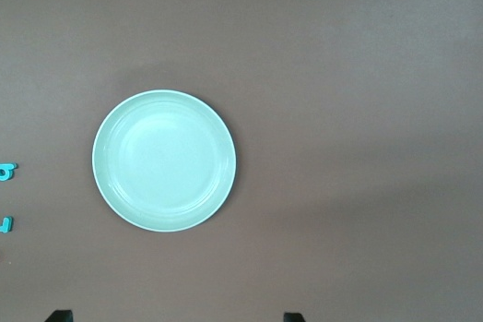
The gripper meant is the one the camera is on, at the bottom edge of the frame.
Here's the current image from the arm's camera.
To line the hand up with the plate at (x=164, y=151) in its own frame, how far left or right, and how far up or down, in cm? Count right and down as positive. [-4.4, -7.4]
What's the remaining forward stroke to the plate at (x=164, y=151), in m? 0.359
